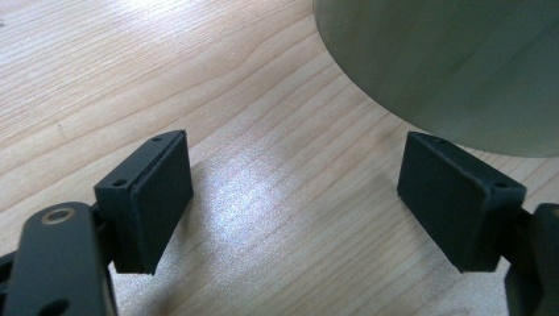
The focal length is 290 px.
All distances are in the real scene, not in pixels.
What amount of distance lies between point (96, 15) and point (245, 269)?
0.457 feet

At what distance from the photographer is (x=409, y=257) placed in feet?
0.310

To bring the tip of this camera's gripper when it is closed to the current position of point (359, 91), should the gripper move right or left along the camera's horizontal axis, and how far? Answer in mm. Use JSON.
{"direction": "right", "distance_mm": 30}

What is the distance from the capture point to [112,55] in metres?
0.128

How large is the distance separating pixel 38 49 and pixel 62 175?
6.8 cm

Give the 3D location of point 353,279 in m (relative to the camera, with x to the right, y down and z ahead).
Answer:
(0.024, 0.039, 0.091)

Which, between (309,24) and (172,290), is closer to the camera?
(172,290)

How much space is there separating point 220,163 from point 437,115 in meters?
0.082

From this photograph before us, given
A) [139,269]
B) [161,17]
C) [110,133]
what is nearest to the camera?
[139,269]

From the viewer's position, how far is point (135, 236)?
0.062 meters

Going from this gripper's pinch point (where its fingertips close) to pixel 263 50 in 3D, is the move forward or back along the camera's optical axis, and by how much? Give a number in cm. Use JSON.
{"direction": "forward", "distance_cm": 2.4}

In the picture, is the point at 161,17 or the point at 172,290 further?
the point at 161,17

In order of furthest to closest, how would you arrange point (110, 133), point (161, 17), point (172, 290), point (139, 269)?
1. point (161, 17)
2. point (110, 133)
3. point (172, 290)
4. point (139, 269)

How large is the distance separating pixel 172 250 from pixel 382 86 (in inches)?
3.84

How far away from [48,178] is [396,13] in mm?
131

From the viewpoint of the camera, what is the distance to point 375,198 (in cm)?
10.3

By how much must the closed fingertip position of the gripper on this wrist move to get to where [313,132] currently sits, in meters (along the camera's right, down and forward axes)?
(0.009, -0.005, 0.006)

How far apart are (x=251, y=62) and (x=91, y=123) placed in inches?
2.76

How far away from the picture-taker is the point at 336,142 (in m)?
0.112

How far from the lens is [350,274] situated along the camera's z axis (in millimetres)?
92

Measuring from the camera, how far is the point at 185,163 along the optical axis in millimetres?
84

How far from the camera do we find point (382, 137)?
11.4cm

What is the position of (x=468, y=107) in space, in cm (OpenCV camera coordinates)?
(6.3, -1.7, 9.5)

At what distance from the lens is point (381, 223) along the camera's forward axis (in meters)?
0.099

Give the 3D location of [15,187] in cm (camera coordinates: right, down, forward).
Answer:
(-9.4, 1.1, 10.1)

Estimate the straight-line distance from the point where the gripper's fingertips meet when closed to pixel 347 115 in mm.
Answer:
28

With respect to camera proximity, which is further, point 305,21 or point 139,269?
point 305,21
